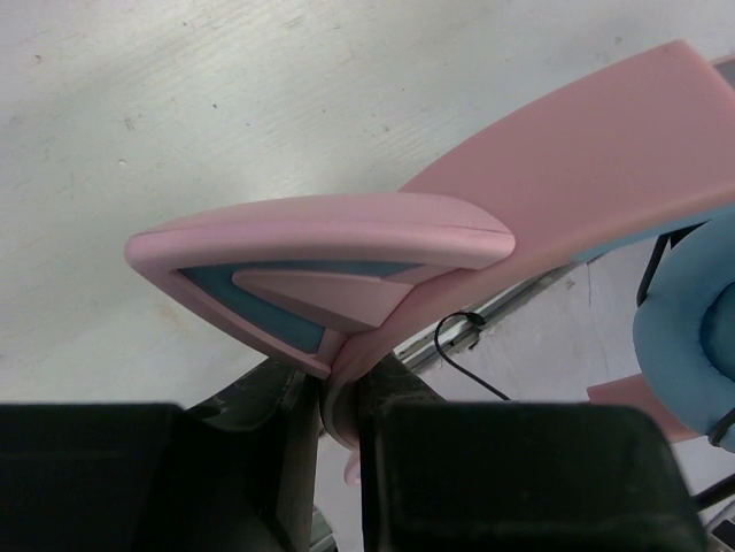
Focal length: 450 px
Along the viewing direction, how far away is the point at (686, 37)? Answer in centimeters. ~34 centimeters
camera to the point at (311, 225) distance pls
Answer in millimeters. ~73 millimeters
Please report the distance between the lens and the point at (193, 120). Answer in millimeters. ~240 millimeters
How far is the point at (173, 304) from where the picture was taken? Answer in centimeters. ~27 centimeters
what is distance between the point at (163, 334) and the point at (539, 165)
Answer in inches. ~10 inches
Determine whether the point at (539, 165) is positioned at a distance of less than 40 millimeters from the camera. No
